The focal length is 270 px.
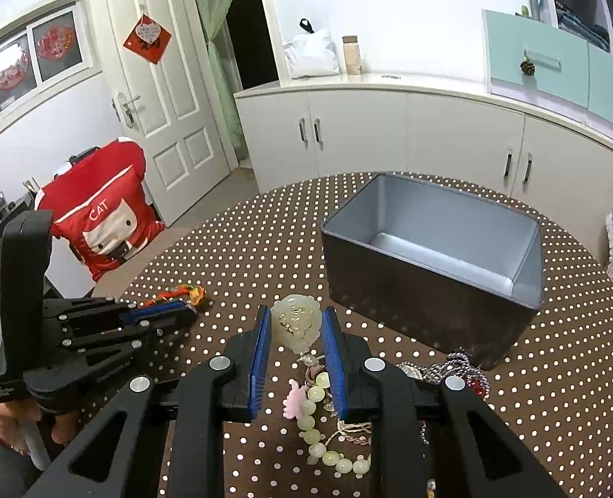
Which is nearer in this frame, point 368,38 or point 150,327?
point 150,327

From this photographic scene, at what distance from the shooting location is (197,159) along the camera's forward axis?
1.852m

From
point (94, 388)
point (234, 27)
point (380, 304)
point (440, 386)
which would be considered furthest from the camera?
point (234, 27)

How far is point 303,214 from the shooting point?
0.301 m

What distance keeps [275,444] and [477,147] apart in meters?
0.844

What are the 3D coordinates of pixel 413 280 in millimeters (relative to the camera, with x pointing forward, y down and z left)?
(137, 17, -58)

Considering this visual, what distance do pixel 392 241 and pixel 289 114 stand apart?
0.899m

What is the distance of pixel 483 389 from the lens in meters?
0.119

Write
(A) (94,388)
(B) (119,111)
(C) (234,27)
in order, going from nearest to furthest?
(A) (94,388)
(B) (119,111)
(C) (234,27)

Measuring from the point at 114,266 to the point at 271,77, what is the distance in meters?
1.801

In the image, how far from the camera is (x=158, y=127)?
4.781 feet

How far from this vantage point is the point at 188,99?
1.616 m

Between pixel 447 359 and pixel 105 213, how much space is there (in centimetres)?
94.7

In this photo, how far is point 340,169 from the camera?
0.994 m

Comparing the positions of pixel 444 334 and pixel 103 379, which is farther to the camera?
pixel 444 334

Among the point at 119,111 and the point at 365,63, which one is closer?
the point at 365,63

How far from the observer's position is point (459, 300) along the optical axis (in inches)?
4.83

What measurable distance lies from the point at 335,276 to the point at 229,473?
149 mm

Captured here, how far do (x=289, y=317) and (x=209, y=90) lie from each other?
2.229 meters

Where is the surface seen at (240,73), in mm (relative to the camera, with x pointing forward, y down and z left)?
(1972, -1568, 569)

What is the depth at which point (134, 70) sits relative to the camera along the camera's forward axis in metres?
1.130

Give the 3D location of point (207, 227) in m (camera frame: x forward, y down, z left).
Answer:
(0.314, -0.026, 0.121)

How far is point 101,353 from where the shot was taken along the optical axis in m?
0.113
